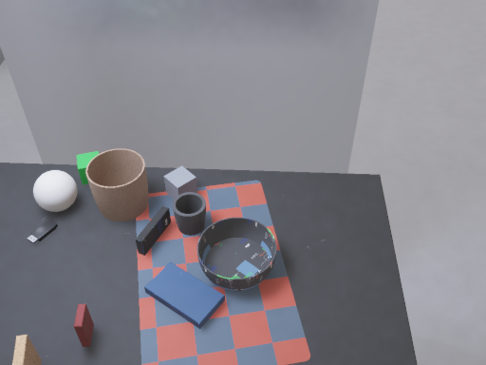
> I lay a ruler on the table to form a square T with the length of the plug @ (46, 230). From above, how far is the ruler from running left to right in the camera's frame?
Around 35 deg
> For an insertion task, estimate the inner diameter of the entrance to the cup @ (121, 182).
Around 8.3 cm
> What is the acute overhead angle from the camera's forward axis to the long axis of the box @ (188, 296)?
Around 54 deg
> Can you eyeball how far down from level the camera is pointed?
Around 44 deg
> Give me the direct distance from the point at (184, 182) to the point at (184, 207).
Around 4.3 cm
